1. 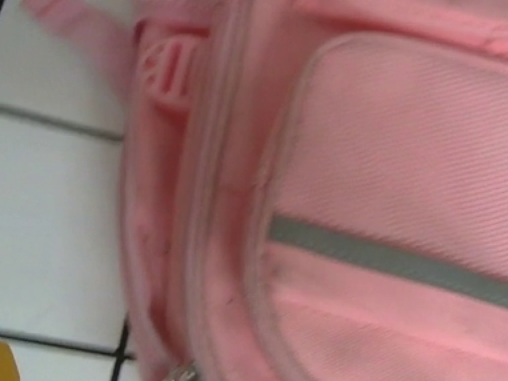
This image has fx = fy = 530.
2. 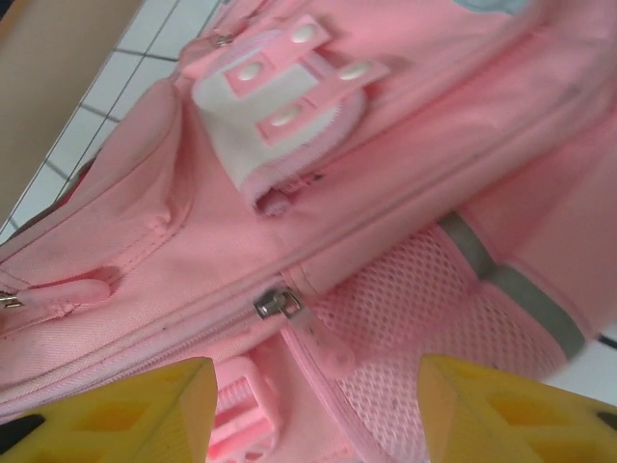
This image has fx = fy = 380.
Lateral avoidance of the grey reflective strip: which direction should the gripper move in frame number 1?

left

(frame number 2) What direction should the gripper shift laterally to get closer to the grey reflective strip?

right

